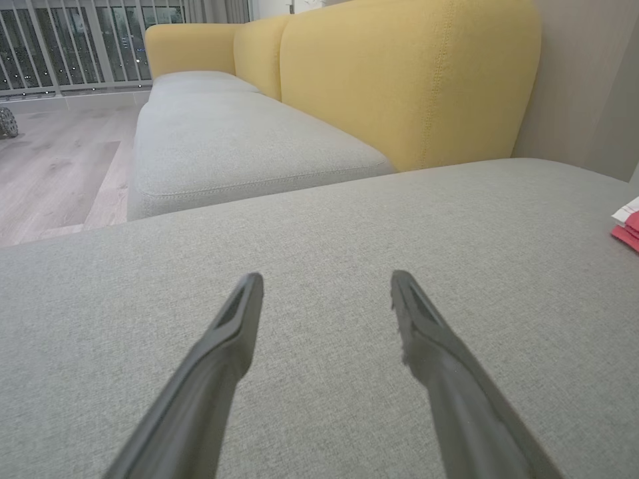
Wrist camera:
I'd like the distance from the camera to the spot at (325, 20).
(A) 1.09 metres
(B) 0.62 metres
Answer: (A) 1.09 metres
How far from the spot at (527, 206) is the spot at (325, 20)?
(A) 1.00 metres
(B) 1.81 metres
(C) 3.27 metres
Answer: (A) 1.00 metres
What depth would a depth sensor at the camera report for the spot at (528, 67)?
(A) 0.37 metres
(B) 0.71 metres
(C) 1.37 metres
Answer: (B) 0.71 metres
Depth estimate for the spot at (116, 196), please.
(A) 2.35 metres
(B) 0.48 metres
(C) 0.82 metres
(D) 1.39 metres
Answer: (D) 1.39 metres
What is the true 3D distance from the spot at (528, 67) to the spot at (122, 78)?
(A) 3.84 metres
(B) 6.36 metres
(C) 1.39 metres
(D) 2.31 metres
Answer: (A) 3.84 metres
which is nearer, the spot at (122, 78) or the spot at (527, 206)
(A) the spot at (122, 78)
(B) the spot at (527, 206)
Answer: (B) the spot at (527, 206)
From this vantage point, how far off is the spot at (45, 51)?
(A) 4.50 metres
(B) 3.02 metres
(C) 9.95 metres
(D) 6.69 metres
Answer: (B) 3.02 metres
